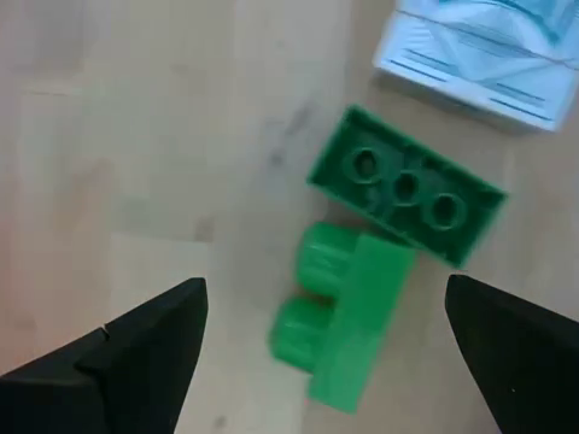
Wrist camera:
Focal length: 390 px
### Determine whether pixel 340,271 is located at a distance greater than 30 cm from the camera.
no

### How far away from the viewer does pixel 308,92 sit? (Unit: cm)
16

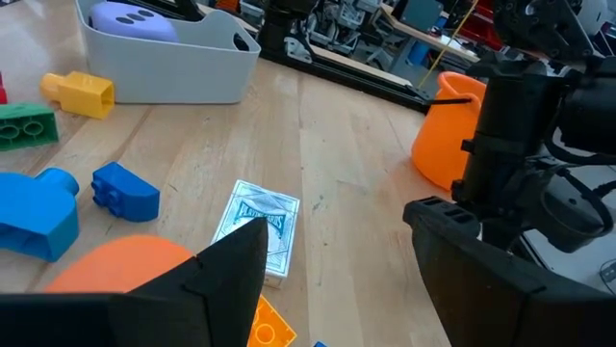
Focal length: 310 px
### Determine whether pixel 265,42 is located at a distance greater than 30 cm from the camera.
yes

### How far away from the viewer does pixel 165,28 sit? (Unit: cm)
35

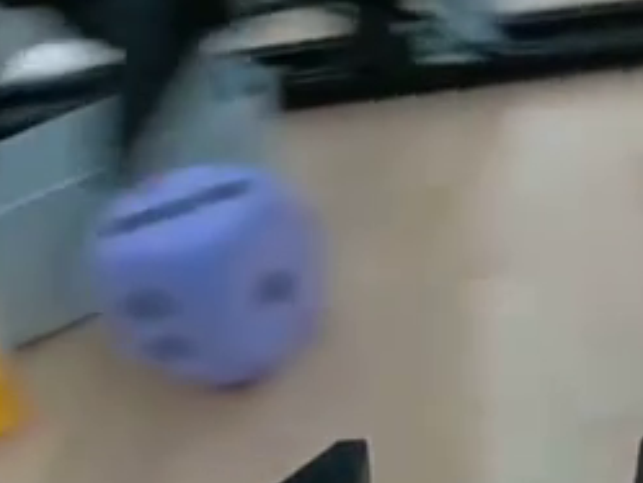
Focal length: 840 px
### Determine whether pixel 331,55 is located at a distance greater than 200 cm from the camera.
no

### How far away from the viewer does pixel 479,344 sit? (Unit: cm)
39

